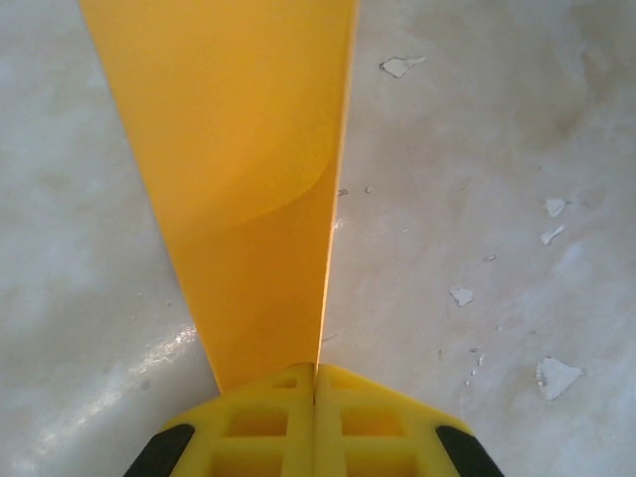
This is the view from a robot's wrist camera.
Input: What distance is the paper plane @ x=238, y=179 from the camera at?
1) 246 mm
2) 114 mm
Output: 2
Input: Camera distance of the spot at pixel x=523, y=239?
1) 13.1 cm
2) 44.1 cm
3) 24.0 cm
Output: 1
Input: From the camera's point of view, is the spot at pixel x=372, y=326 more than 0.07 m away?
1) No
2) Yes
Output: 2
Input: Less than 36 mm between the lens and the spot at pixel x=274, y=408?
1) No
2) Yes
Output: 1
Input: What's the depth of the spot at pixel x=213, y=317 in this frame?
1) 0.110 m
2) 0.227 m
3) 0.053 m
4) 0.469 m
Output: 1
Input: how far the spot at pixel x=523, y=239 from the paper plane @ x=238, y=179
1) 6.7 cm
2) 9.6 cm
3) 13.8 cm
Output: 2
